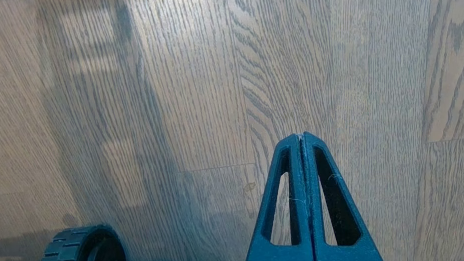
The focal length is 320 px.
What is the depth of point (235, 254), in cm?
57.0
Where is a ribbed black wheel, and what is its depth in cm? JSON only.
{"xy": [84, 247], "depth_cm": 46.3}
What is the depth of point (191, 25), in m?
0.416
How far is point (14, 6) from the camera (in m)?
0.407
